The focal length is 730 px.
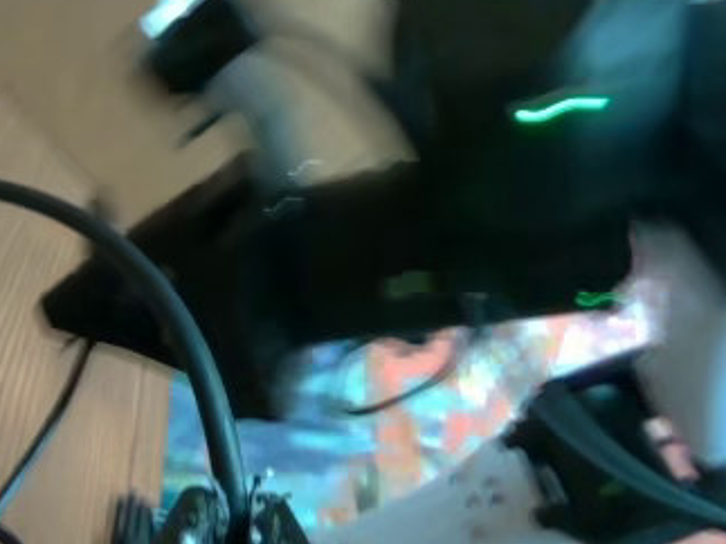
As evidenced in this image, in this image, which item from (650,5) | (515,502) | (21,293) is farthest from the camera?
(21,293)

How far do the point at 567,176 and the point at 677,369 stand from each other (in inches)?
7.00

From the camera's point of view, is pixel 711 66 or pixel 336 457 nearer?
pixel 711 66

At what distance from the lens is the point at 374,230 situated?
0.223m

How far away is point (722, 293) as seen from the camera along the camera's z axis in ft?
0.781

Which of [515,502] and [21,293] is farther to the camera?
[21,293]

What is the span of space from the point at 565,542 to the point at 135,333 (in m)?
0.261

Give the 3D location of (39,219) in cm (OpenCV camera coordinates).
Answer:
(-35.4, -5.8, 75.5)

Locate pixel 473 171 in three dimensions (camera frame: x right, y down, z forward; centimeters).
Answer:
(2.6, -2.4, 18.3)

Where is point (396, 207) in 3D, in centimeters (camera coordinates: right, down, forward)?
(0.9, -1.9, 22.2)

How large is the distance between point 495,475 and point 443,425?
867 mm

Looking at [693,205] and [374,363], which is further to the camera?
[374,363]

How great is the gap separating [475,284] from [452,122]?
0.210ft

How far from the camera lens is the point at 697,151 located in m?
0.209

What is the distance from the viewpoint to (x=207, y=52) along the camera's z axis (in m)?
0.203

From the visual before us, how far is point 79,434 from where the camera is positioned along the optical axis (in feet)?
2.110

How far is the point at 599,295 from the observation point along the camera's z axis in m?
0.223

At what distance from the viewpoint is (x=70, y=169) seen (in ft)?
2.864

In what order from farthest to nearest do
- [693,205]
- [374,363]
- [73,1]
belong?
1. [374,363]
2. [73,1]
3. [693,205]

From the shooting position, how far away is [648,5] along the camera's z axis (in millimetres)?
162

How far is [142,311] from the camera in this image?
0.822ft

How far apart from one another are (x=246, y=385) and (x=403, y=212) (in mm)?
70

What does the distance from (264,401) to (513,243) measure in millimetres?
84
